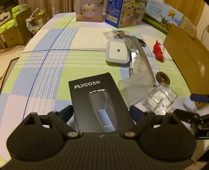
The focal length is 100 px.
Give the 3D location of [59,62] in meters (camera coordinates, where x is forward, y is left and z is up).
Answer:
(0.250, 0.116, 0.056)

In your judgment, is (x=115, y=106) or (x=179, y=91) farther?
(x=179, y=91)

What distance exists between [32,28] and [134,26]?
0.99 m

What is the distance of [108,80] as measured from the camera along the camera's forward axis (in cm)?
17.0

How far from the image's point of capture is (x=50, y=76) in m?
0.22

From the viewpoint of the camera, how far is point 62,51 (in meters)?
0.28

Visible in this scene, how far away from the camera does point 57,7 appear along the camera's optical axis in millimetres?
1048

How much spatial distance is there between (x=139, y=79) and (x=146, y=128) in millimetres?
137

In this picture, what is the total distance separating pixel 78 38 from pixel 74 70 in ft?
0.52

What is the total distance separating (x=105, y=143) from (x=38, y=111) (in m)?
0.17

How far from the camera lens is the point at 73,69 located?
0.789 feet

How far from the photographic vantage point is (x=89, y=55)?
27.6 cm

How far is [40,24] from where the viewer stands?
2.400 ft

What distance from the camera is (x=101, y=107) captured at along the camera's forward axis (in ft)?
0.46

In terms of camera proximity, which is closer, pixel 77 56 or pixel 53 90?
pixel 53 90

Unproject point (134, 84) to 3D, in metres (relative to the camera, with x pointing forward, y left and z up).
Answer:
(0.185, -0.065, -0.004)

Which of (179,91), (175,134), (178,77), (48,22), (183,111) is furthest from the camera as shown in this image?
(48,22)

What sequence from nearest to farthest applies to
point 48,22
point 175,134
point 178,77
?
point 175,134, point 178,77, point 48,22

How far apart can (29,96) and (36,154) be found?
0.20m

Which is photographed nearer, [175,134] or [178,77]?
[175,134]

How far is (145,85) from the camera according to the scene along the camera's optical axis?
0.19 metres

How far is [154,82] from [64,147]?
0.25 metres

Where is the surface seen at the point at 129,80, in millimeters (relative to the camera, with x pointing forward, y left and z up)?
(184, -55, 5)
